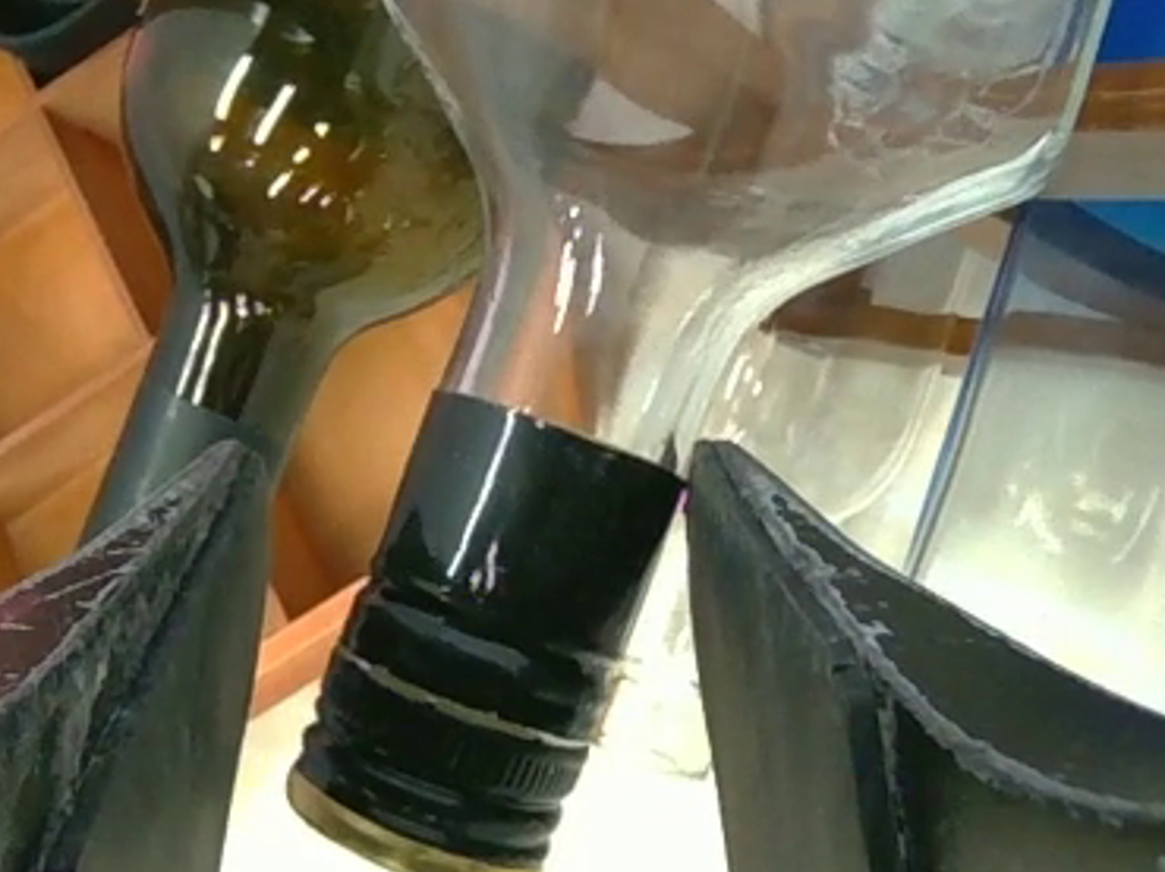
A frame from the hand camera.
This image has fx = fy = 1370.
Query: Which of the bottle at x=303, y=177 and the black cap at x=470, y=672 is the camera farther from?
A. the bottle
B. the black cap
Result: A.
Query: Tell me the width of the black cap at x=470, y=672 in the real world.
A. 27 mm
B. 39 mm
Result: A.
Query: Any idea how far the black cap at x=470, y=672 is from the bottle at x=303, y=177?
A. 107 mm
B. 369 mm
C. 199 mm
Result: A.
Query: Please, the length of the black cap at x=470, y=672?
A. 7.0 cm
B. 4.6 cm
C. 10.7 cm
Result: B.
